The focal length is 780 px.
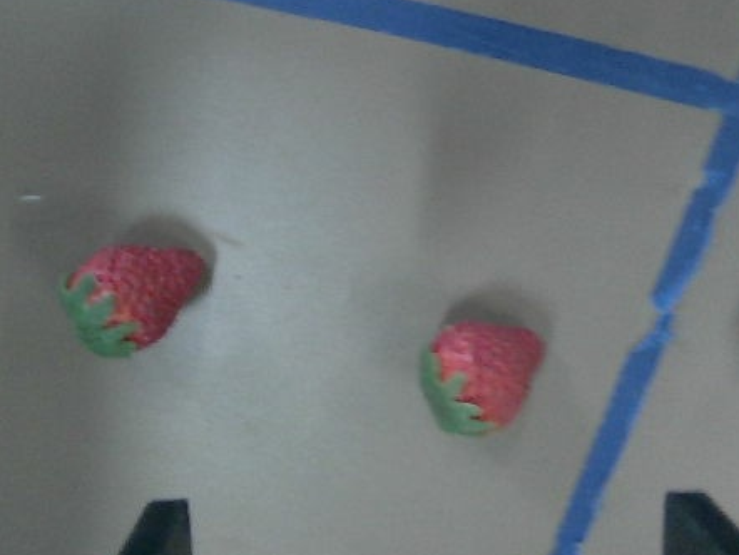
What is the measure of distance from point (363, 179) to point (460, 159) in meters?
0.028

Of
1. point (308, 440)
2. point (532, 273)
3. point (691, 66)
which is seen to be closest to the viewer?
point (691, 66)

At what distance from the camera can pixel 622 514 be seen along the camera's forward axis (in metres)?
0.252

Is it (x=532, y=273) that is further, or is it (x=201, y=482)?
(x=201, y=482)

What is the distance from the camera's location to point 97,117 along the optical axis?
0.217 meters

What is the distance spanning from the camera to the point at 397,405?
9.58 inches

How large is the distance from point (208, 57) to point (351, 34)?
0.131ft

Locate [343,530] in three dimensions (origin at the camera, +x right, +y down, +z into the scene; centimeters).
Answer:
(-0.9, 8.4, 26.2)

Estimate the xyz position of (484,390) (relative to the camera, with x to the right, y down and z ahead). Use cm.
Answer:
(3.0, 3.0, 20.7)

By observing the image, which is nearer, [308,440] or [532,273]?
[532,273]

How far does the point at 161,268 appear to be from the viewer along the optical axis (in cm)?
21.6

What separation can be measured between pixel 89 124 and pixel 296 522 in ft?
0.470

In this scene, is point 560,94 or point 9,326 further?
point 9,326

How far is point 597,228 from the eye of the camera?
0.218 meters

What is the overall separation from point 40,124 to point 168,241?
4.9cm

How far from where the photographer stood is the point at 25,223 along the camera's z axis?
0.755ft

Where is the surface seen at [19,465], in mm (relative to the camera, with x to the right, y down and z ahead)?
(-117, 63, 262)

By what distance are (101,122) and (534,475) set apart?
16.9 cm

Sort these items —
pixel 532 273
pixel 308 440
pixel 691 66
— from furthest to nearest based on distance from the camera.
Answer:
pixel 308 440, pixel 532 273, pixel 691 66

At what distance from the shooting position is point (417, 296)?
0.753ft

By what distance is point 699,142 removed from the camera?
0.207 meters

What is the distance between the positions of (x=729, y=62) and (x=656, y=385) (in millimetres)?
95

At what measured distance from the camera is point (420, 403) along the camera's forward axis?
243mm
